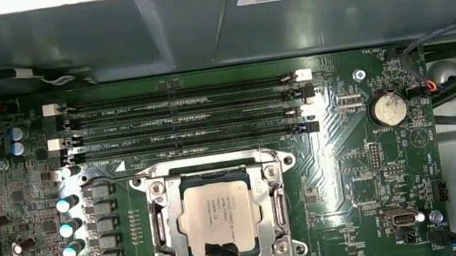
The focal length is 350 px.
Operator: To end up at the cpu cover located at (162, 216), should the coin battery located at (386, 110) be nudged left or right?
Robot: left
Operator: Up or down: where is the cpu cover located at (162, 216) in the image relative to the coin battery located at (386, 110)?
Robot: down
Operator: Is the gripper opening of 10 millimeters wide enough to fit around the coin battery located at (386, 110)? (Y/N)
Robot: N
